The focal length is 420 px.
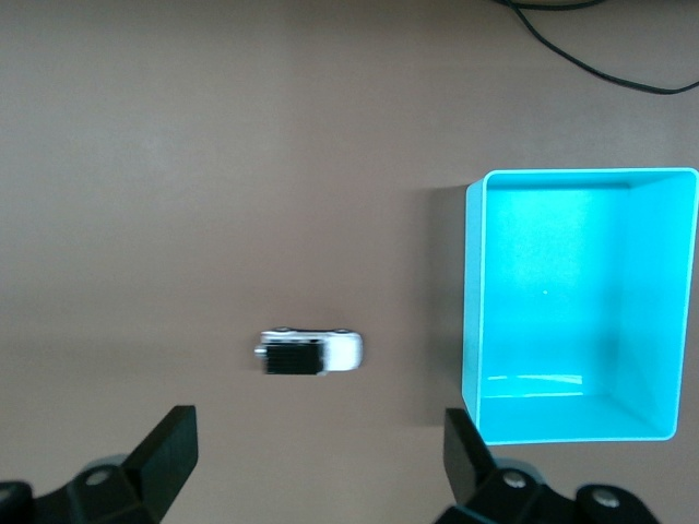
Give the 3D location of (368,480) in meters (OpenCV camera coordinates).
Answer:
(0.023, 0.308, 0.597)

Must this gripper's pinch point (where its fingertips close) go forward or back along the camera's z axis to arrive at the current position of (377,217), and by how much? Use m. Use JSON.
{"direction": "forward", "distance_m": 0.391}

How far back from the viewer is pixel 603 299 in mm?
561

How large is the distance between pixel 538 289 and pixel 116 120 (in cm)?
59.3

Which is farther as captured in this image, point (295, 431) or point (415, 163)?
point (295, 431)

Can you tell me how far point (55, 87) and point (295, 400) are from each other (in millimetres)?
512

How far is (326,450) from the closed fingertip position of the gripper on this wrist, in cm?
47.4

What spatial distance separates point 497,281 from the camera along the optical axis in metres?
0.559

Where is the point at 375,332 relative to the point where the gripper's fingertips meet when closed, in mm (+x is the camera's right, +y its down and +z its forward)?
(42, 33, 409)

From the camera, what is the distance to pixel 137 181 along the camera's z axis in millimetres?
547

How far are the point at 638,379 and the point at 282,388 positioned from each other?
0.460 metres

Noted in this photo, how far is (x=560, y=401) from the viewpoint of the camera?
55.8 cm

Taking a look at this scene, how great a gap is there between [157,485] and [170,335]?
0.490m

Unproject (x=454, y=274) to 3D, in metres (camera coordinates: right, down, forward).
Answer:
(0.137, 0.014, 0.564)

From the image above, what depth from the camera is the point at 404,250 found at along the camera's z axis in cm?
56.0

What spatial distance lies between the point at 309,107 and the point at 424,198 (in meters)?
0.188

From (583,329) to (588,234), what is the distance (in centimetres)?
12.8

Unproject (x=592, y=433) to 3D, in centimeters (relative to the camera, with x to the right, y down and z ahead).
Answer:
(27.6, 19.5, 48.0)

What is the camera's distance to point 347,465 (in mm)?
594

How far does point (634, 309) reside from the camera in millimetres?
538

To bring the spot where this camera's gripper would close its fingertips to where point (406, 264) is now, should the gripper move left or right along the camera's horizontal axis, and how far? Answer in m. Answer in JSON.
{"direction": "right", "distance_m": 0.083}

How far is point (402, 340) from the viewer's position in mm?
575

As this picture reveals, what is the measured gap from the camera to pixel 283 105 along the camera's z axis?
0.538 m

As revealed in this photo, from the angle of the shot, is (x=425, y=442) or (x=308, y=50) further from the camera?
(x=425, y=442)
